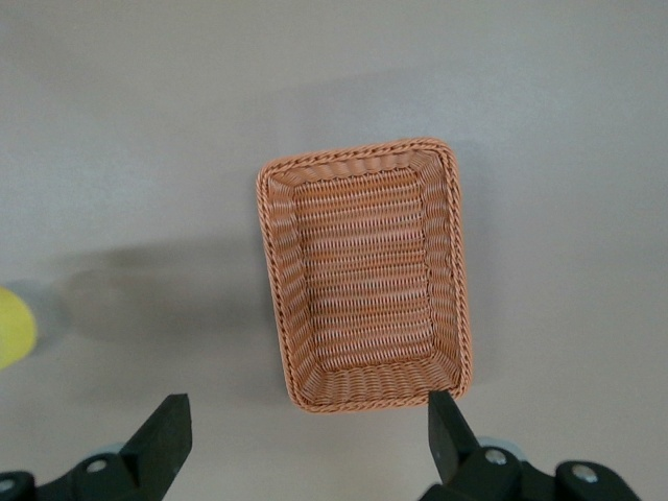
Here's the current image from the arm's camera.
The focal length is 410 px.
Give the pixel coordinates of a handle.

I don't see the handle anywhere in the frame.

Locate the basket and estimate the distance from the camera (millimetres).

<362, 270>, 560 millimetres

